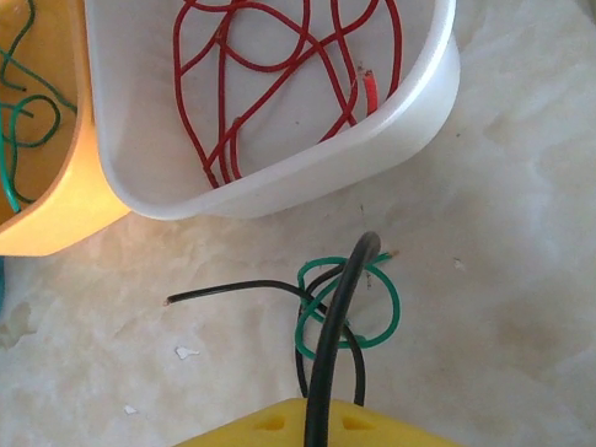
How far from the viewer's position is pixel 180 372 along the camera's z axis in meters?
0.26

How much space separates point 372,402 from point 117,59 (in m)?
0.20

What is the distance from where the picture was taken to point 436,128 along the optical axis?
0.656ft

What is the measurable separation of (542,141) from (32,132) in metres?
0.34

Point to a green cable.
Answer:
[15, 113]

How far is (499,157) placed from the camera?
0.641 ft

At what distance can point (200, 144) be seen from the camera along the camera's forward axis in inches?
10.65

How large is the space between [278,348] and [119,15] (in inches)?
7.45

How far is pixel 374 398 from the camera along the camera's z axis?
0.669 feet

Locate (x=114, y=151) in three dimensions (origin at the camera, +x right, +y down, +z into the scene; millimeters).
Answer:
(-83, -32, 221)

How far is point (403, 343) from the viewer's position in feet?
0.66

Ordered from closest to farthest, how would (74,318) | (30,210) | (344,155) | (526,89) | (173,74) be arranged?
1. (344,155)
2. (526,89)
3. (30,210)
4. (173,74)
5. (74,318)

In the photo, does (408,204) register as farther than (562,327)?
Yes

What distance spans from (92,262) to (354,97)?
20.0 cm

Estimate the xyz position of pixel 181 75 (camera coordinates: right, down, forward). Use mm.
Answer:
(-65, -83, 274)

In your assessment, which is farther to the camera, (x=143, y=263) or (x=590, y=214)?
(x=143, y=263)

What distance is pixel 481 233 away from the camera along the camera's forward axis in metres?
0.19

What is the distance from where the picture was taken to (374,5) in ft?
0.69
